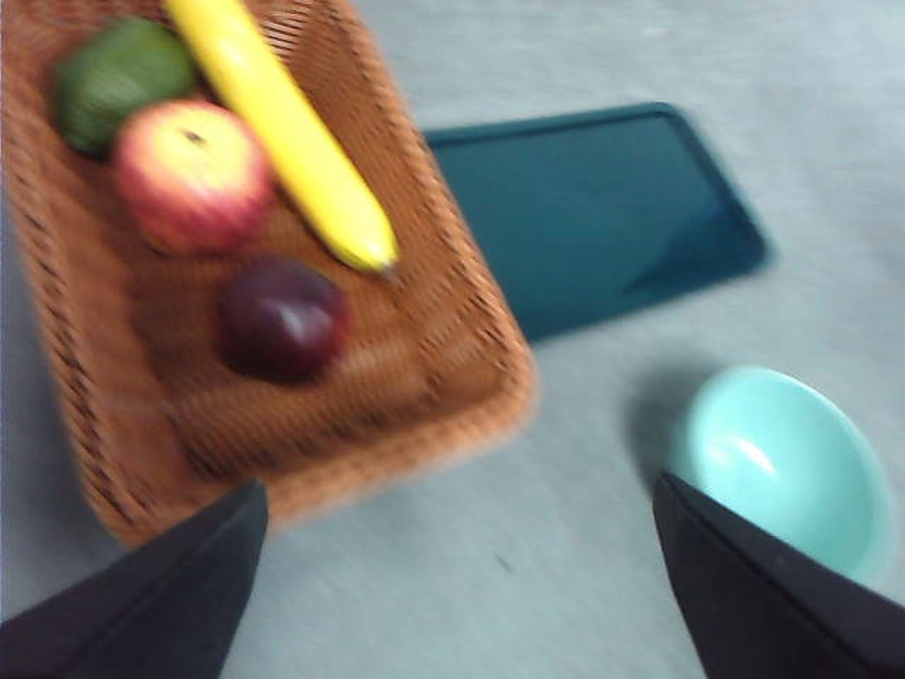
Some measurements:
Comparing the banana and the plum, the more distant object is the banana.
The breadth of the plum is about 6 cm.
Seen from the camera, the basket lies at a depth of 30 cm.
